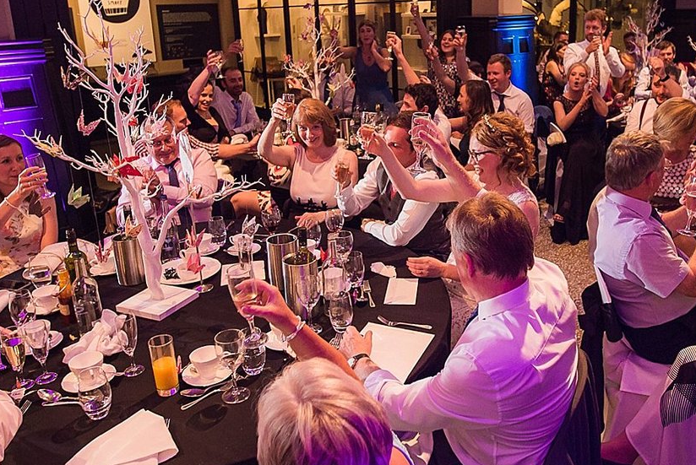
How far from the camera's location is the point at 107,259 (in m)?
2.99

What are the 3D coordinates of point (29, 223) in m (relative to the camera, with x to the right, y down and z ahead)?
(-1.56, -0.07, 3.09)

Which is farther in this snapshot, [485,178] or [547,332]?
[485,178]

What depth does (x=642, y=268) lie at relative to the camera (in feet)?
7.10

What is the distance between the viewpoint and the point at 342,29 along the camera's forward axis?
34.0 ft

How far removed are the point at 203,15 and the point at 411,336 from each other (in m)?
11.4

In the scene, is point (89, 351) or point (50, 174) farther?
point (50, 174)

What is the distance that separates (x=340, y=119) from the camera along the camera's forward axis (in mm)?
6359

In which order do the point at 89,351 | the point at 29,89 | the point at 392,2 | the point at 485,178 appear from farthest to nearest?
the point at 392,2 > the point at 29,89 > the point at 485,178 > the point at 89,351

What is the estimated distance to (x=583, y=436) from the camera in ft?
5.61

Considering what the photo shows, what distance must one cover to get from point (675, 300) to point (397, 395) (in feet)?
4.44

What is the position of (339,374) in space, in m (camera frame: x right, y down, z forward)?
(-0.01, 0.30, 1.31)

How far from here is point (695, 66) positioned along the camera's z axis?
297 inches

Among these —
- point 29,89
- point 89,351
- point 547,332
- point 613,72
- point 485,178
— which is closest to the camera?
point 547,332

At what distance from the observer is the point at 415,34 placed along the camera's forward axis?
9.47m

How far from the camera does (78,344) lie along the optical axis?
7.23ft

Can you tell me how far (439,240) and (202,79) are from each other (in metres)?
3.49

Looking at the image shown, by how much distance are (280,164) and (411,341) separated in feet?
7.77

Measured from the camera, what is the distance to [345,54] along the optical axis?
9274mm

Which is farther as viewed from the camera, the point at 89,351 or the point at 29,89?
the point at 29,89

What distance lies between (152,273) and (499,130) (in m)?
1.62

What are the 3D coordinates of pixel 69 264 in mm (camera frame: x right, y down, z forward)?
(-1092, 112, 2476)

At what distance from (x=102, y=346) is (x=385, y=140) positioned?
1705 millimetres
